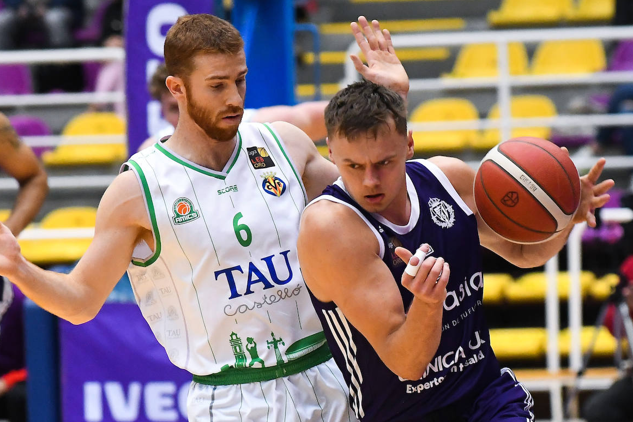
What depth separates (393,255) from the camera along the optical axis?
19.0 feet

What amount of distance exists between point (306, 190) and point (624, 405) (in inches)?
230

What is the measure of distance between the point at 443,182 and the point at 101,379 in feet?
15.3

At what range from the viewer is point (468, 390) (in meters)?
6.00

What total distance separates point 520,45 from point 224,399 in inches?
597

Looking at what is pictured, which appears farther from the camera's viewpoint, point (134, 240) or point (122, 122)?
point (122, 122)

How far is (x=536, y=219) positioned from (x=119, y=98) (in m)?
10.9

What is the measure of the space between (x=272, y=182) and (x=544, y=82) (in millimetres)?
10242

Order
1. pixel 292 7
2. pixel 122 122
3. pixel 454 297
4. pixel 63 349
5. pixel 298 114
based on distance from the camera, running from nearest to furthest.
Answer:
1. pixel 454 297
2. pixel 298 114
3. pixel 63 349
4. pixel 292 7
5. pixel 122 122

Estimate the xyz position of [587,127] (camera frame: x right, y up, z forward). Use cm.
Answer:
(258, 80, 1858)

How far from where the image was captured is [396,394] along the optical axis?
5.98 metres

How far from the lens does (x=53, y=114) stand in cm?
2189

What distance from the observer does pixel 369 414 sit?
20.0ft

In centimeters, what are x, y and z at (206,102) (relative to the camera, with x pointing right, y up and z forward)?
(-35, 34, 612)

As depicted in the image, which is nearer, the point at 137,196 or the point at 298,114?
the point at 137,196

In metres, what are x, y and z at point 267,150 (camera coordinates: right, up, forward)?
(-0.16, 0.20, 6.61)

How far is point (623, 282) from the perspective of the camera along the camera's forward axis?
1224 centimetres

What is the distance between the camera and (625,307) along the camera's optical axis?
12167mm

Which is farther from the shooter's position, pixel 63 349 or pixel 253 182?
pixel 63 349

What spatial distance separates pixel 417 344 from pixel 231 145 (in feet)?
4.79

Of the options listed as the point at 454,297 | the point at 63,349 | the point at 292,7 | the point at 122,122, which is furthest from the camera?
the point at 122,122

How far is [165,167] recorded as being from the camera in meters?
6.32

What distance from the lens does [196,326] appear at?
6.28 m
